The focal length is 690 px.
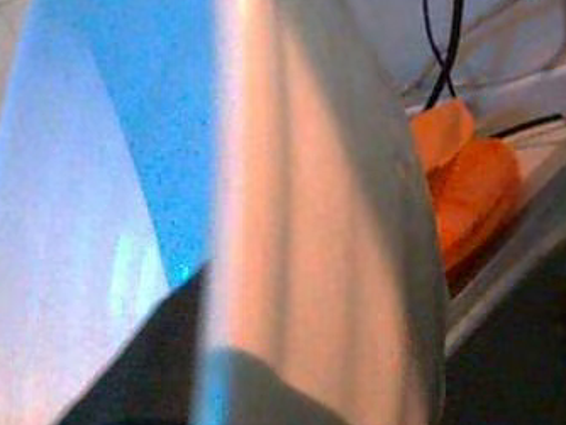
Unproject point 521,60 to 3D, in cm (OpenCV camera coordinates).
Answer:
(18.6, -12.0, 51.1)

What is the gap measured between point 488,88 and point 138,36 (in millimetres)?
438

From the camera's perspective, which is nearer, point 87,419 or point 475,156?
point 87,419

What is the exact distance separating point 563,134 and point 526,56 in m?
0.075

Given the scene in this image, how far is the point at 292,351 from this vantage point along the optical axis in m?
0.056

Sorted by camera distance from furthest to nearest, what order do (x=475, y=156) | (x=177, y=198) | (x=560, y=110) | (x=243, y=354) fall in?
1. (x=560, y=110)
2. (x=475, y=156)
3. (x=177, y=198)
4. (x=243, y=354)

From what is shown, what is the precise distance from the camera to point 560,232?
1.200 feet

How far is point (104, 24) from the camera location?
0.555ft

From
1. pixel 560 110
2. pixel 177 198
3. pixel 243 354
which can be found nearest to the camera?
pixel 243 354

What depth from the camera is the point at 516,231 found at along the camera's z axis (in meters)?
0.387

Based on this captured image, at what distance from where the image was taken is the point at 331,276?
0.062 metres

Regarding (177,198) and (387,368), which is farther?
(177,198)

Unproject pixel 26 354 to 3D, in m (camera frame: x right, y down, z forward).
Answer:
(-0.065, 0.036, 0.183)

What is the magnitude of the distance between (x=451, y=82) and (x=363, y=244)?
1.673ft

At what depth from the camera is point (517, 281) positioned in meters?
0.347

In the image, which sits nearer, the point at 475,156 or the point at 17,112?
the point at 17,112

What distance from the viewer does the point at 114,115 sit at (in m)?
0.176

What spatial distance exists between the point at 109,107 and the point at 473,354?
223 millimetres

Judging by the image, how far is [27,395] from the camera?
7.13 inches

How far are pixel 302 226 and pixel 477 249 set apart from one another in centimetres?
33.5

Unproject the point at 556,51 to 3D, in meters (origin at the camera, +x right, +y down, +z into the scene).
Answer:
(0.204, -0.121, 0.485)

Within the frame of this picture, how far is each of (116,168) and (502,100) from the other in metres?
0.428

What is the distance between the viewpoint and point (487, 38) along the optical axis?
51.3 cm
